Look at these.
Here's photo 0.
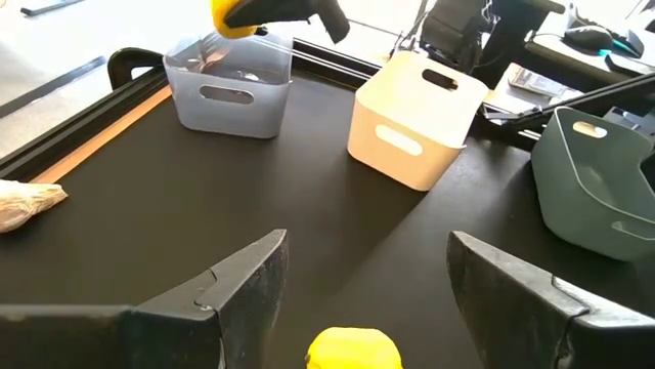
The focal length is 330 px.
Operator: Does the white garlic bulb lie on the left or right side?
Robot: left
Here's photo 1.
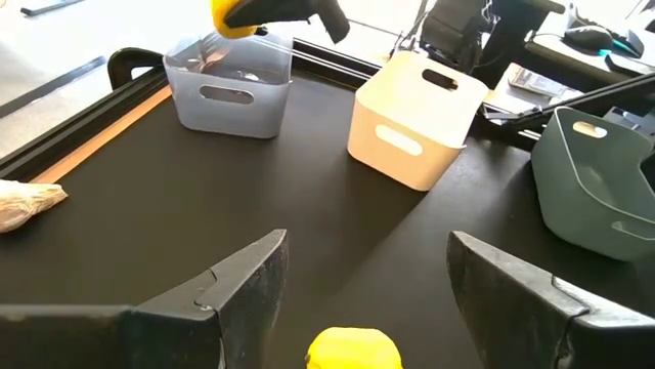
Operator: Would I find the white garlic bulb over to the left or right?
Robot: left
